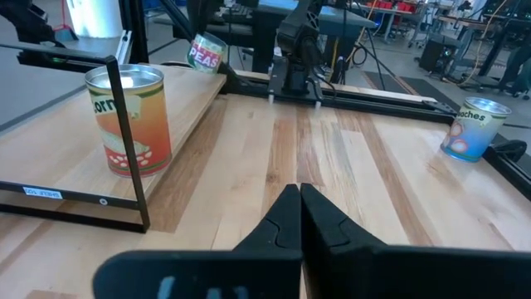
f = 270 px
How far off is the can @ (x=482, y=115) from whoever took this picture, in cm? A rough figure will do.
44

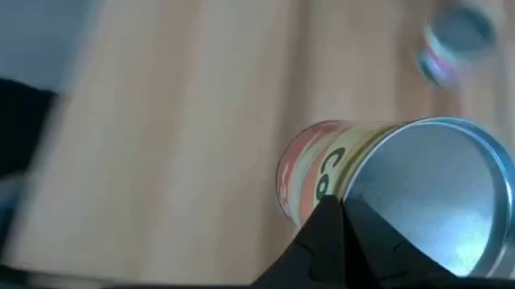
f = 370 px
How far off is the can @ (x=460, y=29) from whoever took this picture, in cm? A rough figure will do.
36

